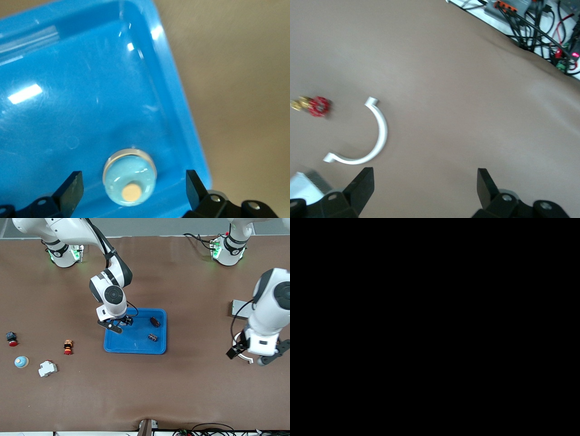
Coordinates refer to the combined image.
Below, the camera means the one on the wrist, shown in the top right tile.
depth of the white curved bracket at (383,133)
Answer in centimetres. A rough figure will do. 44 cm
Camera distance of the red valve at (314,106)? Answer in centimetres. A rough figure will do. 41 cm
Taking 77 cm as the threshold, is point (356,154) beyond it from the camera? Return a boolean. false
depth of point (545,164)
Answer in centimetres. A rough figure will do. 45 cm
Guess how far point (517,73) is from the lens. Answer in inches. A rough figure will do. 18 in
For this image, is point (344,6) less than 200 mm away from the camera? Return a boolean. false
